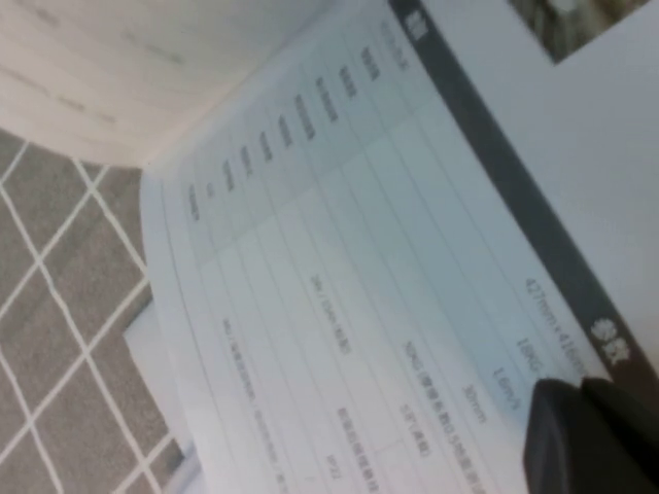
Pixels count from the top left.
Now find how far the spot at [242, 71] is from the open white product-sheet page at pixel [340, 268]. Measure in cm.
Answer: From the open white product-sheet page at pixel [340, 268] to the spot at [242, 71] it is 7.0cm.
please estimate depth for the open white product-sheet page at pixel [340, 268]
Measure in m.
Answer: From where the picture was taken, the open white product-sheet page at pixel [340, 268] is about 0.166m away.
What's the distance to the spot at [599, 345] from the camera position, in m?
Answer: The estimated depth of the spot at [599, 345] from the camera is 0.132m.
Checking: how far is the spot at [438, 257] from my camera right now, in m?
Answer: The camera is separated from the spot at [438, 257] by 0.153m.
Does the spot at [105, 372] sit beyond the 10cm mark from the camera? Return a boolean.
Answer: true
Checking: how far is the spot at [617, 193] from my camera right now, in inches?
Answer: From the lens, the spot at [617, 193] is about 5.3in away.
